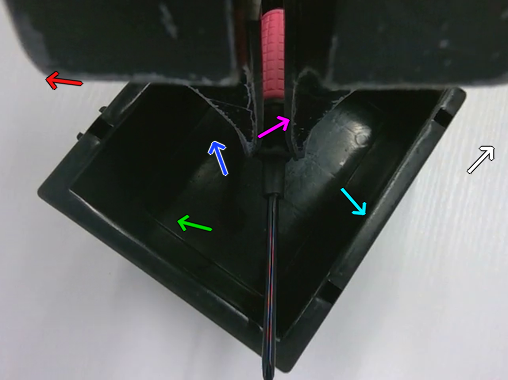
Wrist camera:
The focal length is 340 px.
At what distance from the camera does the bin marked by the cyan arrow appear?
Approx. 6.0 inches.
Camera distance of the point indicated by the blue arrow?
Approx. 8.6 inches.
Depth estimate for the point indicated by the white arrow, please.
Approx. 9.0 inches.
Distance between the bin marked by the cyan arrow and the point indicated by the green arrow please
Approx. 4.5 inches.
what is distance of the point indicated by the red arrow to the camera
Approx. 8.7 inches.
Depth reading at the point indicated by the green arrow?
Approx. 8.4 inches.
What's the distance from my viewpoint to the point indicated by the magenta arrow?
Approx. 3.9 inches.
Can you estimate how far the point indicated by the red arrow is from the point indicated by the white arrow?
Approx. 11.6 inches.
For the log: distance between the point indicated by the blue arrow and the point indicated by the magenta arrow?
Approx. 4.9 inches.
